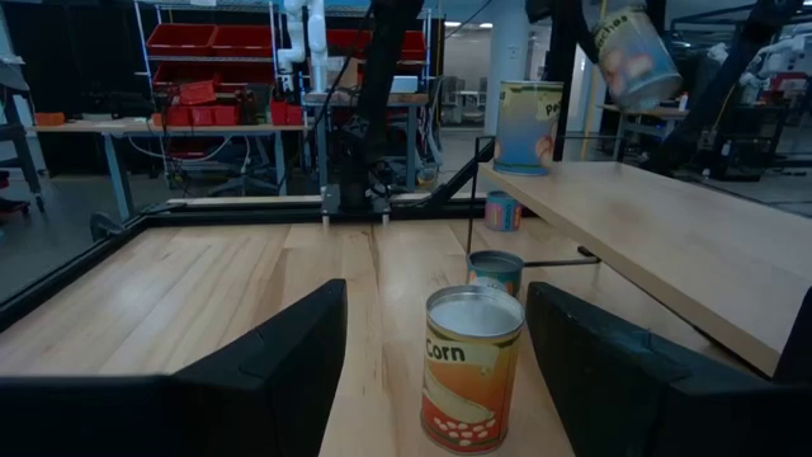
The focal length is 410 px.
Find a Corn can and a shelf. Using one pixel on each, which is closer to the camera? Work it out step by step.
Corn can: pixel (472, 370), depth ~ 26.8 cm
Shelf: pixel (660, 229), depth ~ 30.0 cm
Depths: 26.8 < 30.0
Closer: Corn can
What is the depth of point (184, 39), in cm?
355.7
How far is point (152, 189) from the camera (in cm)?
346.3
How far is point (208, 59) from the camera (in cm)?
355.8
